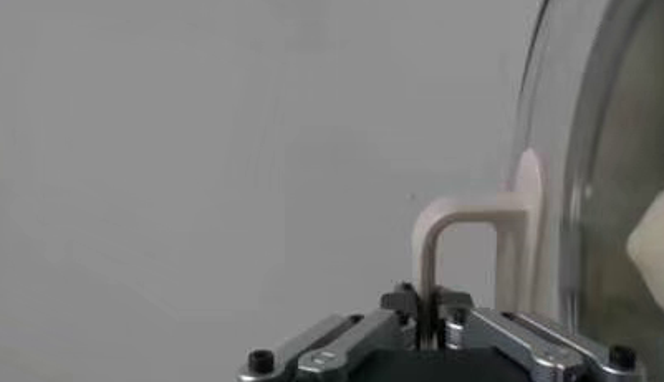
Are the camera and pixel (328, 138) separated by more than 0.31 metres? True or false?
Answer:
True.
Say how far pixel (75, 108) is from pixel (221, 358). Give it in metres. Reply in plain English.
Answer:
From pixel (75, 108) to pixel (221, 358) it is 0.307 metres.
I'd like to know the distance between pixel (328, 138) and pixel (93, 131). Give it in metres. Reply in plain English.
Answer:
The estimated distance from pixel (93, 131) to pixel (328, 138) is 0.246 metres.
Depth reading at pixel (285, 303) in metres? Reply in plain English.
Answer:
The z-distance from the camera to pixel (285, 303) is 0.601 metres.
